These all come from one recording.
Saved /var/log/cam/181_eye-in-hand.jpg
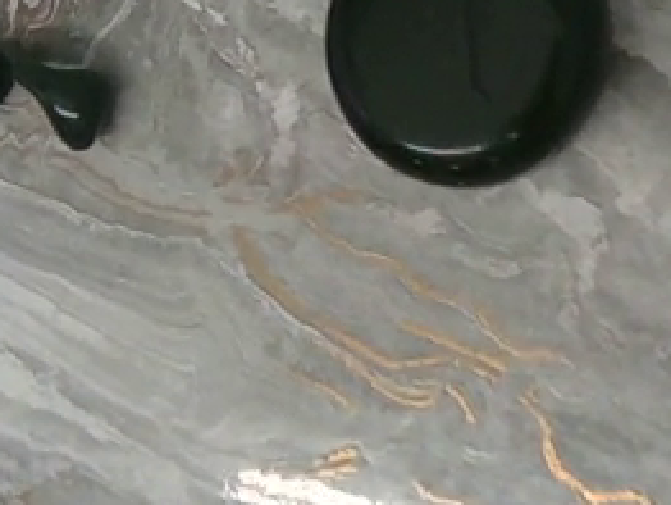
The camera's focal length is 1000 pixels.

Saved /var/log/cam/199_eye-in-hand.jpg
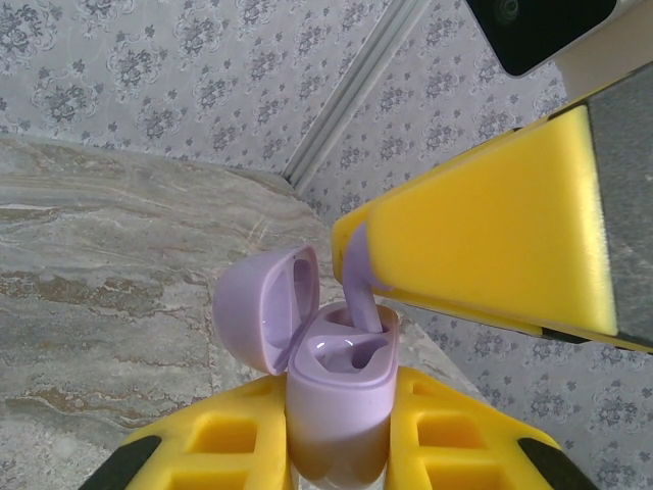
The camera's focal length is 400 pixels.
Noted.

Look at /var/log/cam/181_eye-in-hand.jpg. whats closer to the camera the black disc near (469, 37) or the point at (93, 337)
the black disc near (469, 37)
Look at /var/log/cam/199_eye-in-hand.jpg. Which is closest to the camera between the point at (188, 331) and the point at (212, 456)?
the point at (212, 456)
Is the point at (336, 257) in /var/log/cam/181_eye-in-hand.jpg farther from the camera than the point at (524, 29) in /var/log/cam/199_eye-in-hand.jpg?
yes
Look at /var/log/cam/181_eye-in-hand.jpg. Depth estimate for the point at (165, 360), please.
21.9 cm
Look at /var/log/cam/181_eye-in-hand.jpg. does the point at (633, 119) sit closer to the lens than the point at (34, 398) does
yes
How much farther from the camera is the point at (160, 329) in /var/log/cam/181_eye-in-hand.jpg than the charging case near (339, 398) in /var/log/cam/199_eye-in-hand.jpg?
15.3 cm
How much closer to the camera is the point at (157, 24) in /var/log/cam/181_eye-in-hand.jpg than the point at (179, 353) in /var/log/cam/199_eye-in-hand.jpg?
12.0 cm
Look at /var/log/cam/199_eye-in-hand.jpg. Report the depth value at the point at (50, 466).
22.3 cm
